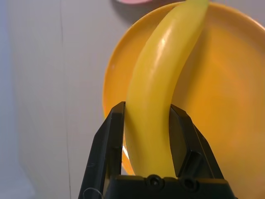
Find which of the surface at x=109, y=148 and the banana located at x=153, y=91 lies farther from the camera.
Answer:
The banana located at x=153, y=91
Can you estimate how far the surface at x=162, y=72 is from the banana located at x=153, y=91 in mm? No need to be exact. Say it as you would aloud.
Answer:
Fifteen millimetres
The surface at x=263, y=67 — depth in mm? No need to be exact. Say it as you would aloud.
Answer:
One hundred twenty millimetres
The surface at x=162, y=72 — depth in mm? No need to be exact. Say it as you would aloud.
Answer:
One hundred sixteen millimetres
